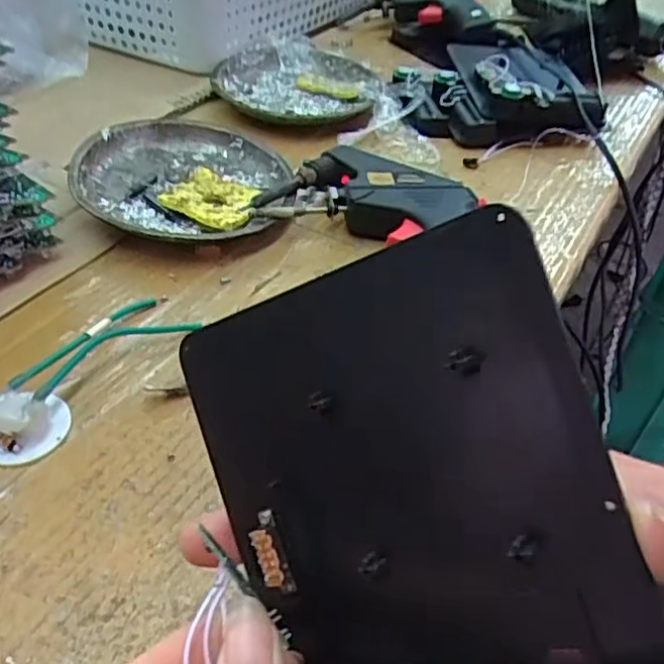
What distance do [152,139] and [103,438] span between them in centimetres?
25.6

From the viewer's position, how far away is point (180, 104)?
0.555m

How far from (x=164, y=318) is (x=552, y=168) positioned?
0.339m

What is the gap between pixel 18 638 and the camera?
244mm

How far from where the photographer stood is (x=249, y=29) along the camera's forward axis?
584 mm

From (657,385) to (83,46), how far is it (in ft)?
3.371

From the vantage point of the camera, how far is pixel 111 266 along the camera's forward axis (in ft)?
1.339

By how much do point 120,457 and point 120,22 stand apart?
17.63 inches

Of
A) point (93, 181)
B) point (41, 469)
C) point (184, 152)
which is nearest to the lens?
point (41, 469)

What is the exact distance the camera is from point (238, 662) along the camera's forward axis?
6.42 inches

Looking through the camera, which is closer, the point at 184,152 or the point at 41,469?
the point at 41,469

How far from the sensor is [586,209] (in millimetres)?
495

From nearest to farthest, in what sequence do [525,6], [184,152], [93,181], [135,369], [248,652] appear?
1. [248,652]
2. [135,369]
3. [93,181]
4. [184,152]
5. [525,6]

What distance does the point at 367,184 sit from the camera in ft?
1.452

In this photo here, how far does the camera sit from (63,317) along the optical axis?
374 millimetres

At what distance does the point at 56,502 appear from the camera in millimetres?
286

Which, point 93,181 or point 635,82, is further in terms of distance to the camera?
point 635,82

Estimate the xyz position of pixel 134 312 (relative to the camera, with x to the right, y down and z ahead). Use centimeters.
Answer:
(-11.0, -1.1, 37.2)

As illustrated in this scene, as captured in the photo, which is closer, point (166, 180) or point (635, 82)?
point (166, 180)

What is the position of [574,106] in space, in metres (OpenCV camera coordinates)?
(0.209, -0.194, 0.572)

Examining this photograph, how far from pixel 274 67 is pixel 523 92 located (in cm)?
22.8

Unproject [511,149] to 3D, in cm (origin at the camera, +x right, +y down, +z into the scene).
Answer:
(14.9, -15.2, 55.4)

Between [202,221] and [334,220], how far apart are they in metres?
0.087
